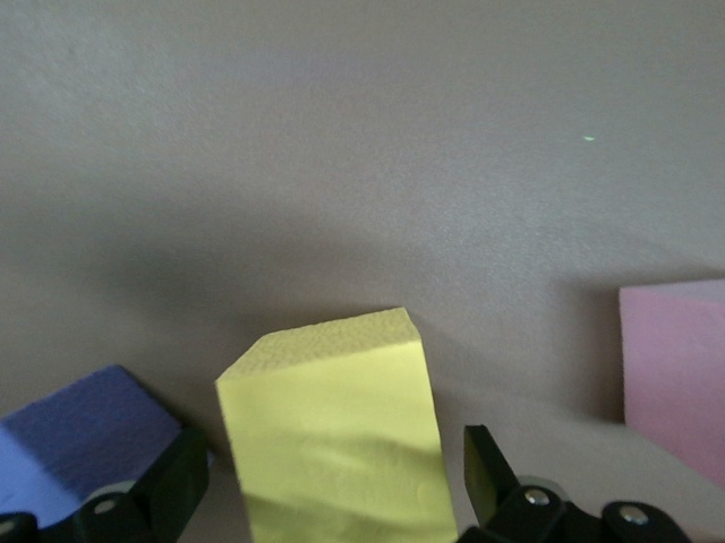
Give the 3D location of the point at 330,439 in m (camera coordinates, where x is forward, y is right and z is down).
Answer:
(0.114, -0.009, 0.043)

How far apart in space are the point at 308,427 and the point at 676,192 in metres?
0.168

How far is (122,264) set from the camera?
0.578ft

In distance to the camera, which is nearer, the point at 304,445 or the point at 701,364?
the point at 304,445

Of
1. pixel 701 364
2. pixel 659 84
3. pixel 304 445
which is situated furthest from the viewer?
pixel 659 84

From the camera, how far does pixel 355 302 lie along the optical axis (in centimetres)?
17.7

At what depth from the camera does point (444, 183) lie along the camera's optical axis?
0.173 meters

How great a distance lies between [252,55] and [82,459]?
15.6 centimetres

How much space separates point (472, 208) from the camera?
0.174 meters

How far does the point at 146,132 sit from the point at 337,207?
0.081m

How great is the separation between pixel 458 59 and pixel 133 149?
0.133 m

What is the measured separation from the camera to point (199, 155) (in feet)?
0.567

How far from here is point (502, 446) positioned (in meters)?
0.181

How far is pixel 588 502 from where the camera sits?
0.183 m

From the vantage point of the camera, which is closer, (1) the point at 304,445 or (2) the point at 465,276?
(1) the point at 304,445

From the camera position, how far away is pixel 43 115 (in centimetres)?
17.2

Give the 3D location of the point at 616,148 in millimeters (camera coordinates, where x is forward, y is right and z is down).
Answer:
(172, 100, -49)

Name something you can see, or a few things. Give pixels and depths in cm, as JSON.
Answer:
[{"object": "yellow block", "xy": [334, 440], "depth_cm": 11.4}]
